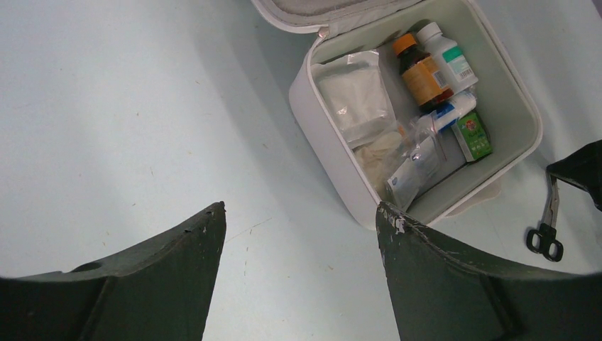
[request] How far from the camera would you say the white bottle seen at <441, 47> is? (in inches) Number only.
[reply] 15.7
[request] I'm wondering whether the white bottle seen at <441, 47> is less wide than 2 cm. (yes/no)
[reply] No
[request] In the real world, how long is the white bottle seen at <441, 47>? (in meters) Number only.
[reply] 0.099
